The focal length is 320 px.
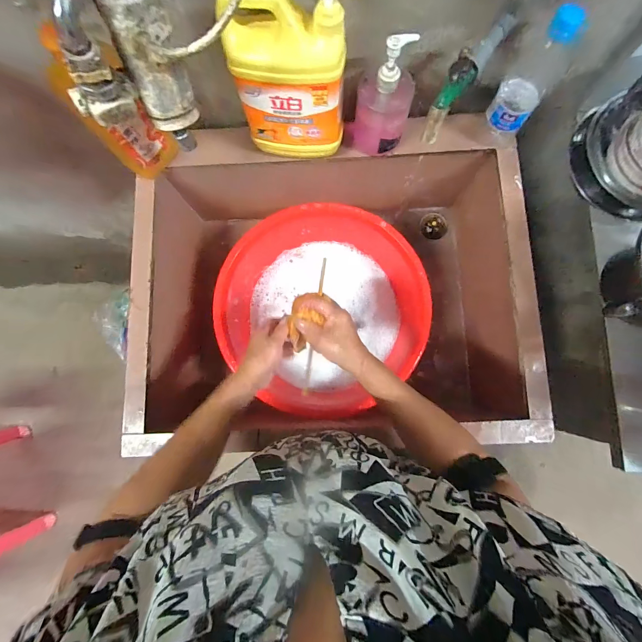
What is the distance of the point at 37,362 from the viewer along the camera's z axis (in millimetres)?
1565

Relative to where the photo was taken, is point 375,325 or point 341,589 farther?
point 375,325

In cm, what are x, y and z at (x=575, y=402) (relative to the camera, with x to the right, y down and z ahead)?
(46.6, 15.0, 58.7)

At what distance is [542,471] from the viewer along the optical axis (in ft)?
3.89

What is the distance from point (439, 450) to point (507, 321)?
28.6 cm

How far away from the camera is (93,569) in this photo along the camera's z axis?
25.7cm

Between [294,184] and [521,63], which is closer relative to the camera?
[521,63]

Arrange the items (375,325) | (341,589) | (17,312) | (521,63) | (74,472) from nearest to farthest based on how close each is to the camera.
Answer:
(341,589) < (521,63) < (375,325) < (17,312) < (74,472)

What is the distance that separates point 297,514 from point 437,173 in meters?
0.66

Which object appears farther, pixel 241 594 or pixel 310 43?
pixel 310 43

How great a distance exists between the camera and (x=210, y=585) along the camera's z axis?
0.653ft

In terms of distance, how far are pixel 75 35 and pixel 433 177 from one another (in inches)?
23.33

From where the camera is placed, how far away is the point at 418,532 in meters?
0.22

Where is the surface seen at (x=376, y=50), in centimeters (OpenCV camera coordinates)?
(7.6, -37.2, 44.0)

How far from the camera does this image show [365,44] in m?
0.43

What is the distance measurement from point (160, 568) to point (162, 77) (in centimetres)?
46.3

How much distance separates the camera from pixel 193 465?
38.3cm

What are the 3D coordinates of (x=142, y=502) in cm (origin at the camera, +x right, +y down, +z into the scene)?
(-19.2, 19.4, 34.3)

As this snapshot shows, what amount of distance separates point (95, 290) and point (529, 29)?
1.81 m

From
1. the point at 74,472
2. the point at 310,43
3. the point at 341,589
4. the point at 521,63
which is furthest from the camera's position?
the point at 74,472

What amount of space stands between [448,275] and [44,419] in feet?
6.51

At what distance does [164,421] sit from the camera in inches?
21.94

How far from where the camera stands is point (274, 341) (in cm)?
46.7
